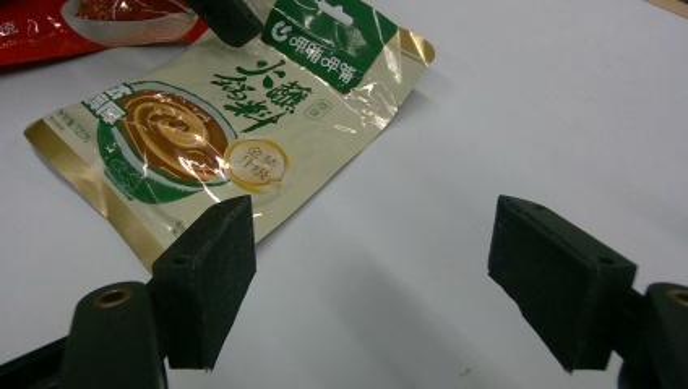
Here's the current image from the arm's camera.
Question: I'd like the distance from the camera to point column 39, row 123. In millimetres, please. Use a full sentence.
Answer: Looking through the camera, point column 39, row 123 is about 165 mm away.

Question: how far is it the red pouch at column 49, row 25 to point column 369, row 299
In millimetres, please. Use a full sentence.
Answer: In the real scene, the red pouch at column 49, row 25 and point column 369, row 299 are separated by 229 mm, point to point.

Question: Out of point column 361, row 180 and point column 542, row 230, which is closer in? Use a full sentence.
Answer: Checking point column 361, row 180 against point column 542, row 230, the one with less depth is point column 542, row 230.

